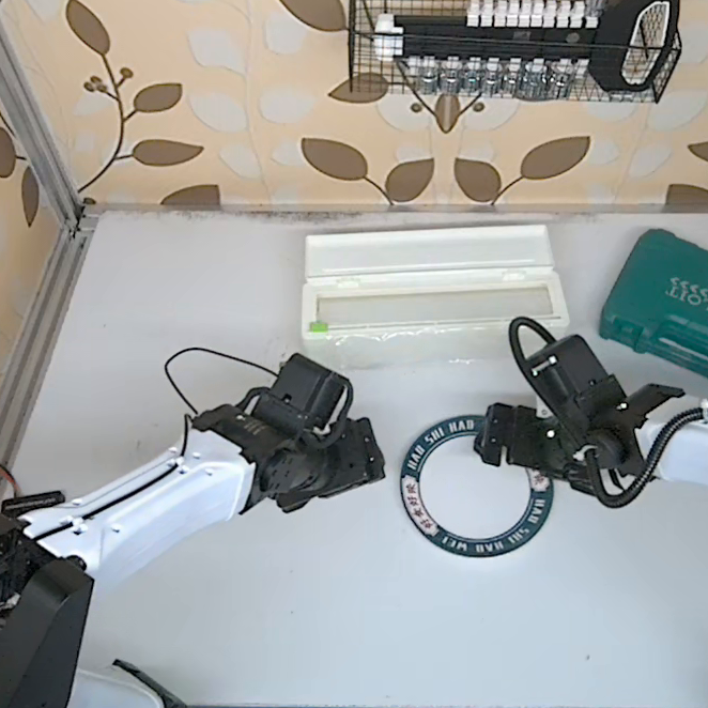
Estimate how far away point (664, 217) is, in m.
1.234
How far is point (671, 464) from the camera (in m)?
0.640
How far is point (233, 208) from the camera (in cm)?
125.9
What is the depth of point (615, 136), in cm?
116.7
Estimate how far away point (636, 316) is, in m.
1.031
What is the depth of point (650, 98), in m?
0.917
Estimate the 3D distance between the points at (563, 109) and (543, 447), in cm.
52.8
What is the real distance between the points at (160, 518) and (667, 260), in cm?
82.9
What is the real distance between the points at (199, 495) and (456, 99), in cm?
73.5
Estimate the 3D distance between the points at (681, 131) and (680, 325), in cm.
30.4
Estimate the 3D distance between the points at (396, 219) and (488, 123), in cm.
20.7
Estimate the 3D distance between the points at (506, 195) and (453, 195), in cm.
8.4
